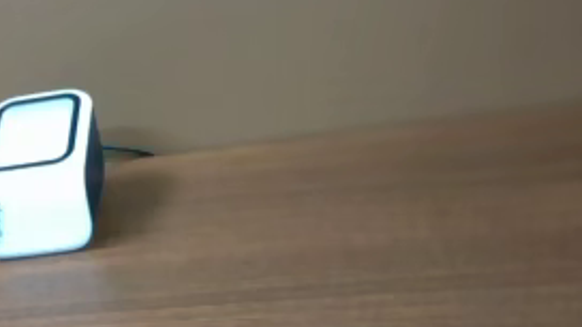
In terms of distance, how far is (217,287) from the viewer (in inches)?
17.31

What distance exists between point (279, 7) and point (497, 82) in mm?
197

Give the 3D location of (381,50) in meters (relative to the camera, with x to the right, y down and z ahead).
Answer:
(0.073, -0.095, 0.604)

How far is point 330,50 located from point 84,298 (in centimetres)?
29.6

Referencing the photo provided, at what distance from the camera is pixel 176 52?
1.947 feet

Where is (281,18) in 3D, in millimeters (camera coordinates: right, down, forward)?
(-11, -121, 586)

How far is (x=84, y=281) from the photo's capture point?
1.505 ft

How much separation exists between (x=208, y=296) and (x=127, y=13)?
10.59 inches

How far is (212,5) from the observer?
0.58 m

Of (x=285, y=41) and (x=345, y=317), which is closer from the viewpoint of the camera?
(x=345, y=317)

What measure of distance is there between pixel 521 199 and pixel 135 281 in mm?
266

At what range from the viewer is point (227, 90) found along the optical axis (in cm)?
61.1

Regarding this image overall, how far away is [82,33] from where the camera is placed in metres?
0.58

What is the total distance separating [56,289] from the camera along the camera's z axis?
17.85 inches

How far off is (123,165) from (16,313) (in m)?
0.22

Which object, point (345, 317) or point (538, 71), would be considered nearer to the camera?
point (345, 317)

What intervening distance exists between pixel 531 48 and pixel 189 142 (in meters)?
0.30

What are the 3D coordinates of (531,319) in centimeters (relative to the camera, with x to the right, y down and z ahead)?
(12.4, 8.2, 38.8)

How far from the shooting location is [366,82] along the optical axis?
61.6 cm

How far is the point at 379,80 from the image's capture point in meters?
0.61
